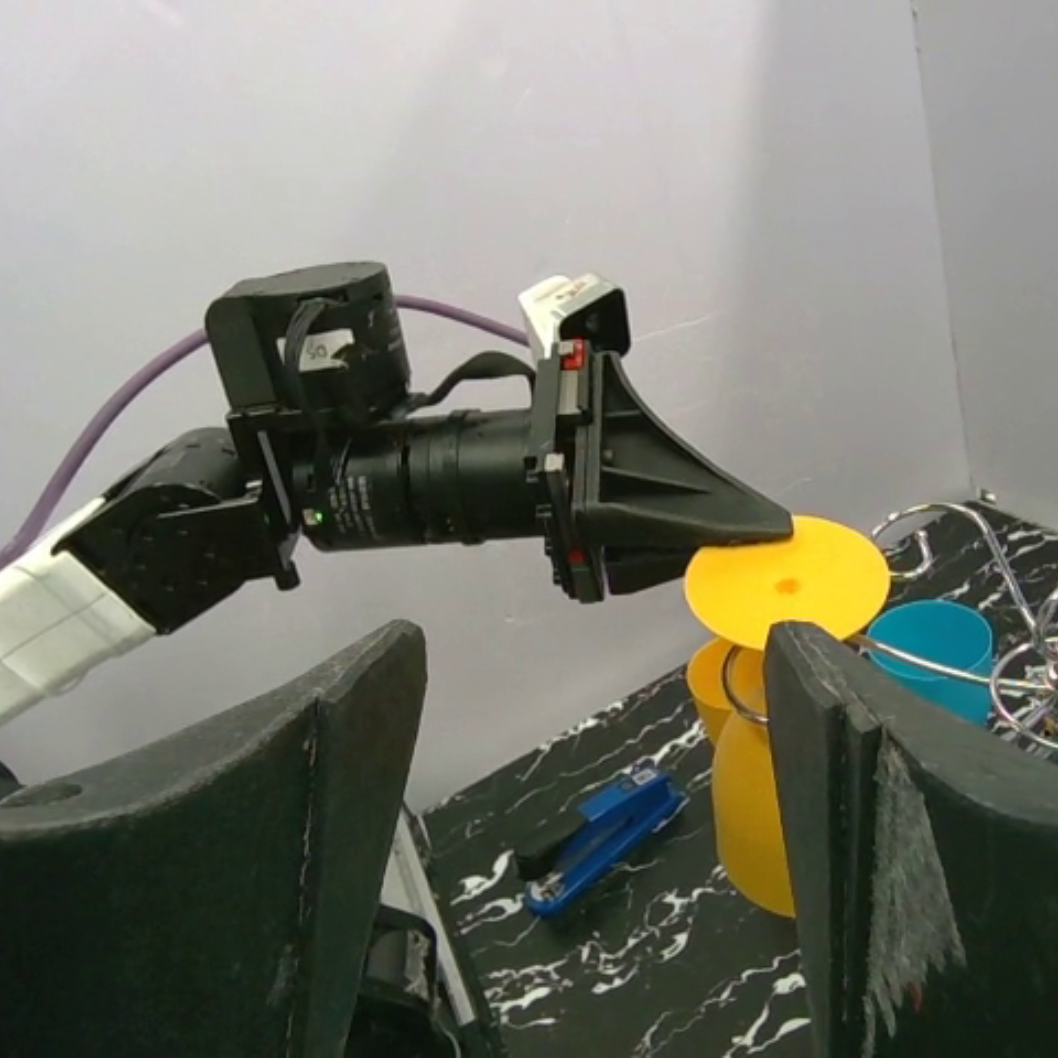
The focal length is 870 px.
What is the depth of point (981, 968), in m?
0.065
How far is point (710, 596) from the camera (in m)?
0.316
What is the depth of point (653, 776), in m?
0.730
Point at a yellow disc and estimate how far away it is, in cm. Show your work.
Location: (823, 578)
Opposite edges: (686, 595), (887, 568)
Size in pixels = sqrt((887 - 686)**2 + (595 - 568)**2) = 203 px
Real size ~ 7.4 cm
Distance from the camera = focal length * real size / size in pixels = 870 * 7.4 / 203 = 31.7 cm
